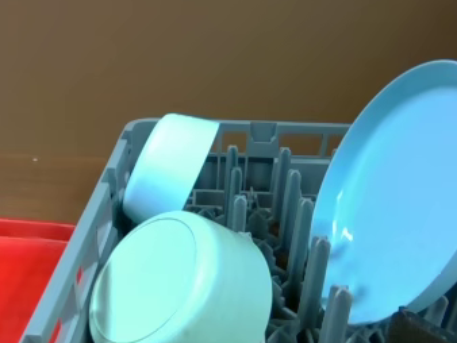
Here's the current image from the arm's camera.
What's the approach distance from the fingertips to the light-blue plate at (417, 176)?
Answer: about 7.9in
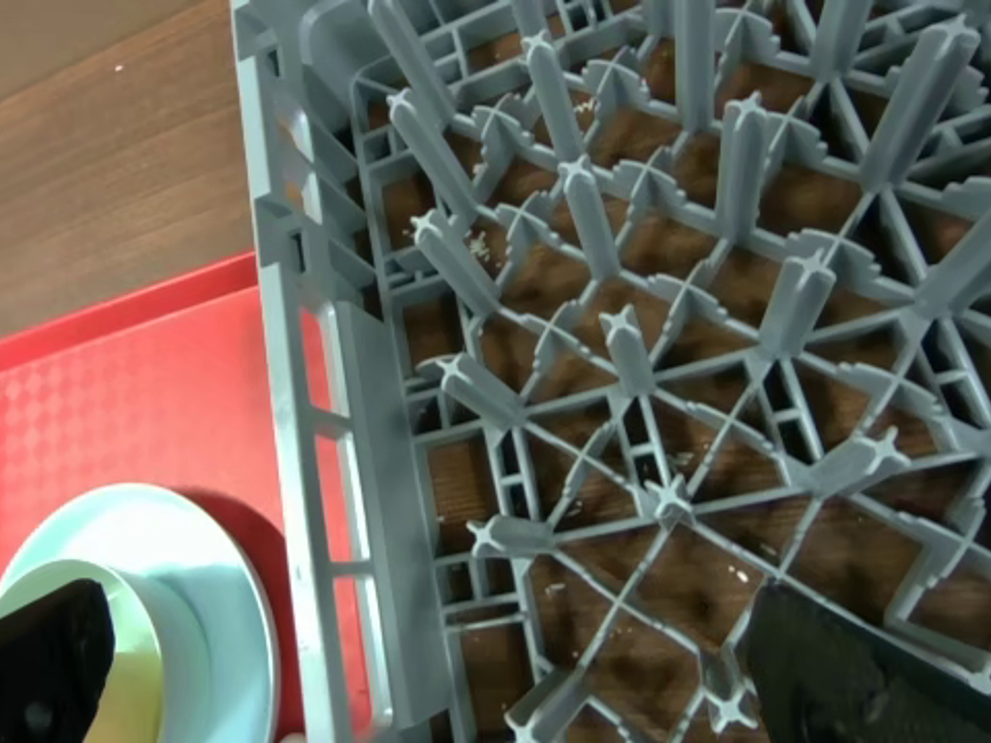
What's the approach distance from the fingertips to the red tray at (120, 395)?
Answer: about 10.5in
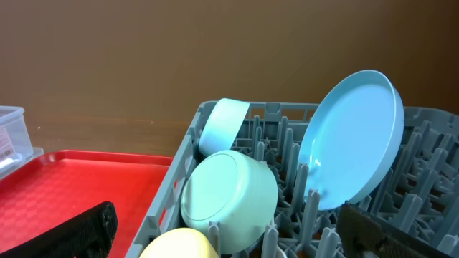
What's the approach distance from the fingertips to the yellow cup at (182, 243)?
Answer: about 1.9in
